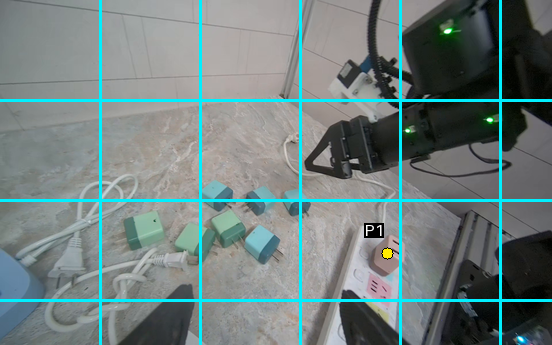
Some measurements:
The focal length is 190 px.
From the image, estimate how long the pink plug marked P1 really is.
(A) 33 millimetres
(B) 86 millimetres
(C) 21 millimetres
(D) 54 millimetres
(D) 54 millimetres
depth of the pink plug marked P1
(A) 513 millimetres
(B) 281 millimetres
(B) 281 millimetres
